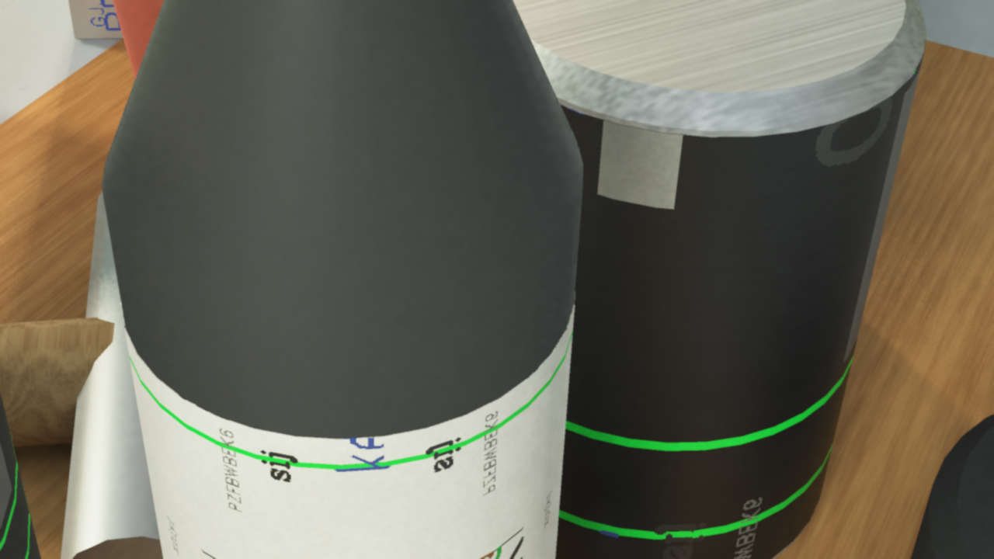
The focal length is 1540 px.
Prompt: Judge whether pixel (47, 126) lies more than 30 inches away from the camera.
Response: no

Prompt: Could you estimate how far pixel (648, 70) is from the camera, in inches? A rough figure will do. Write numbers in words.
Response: nine inches

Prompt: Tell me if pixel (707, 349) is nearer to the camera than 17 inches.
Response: yes

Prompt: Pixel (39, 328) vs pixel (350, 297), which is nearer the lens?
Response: pixel (350, 297)

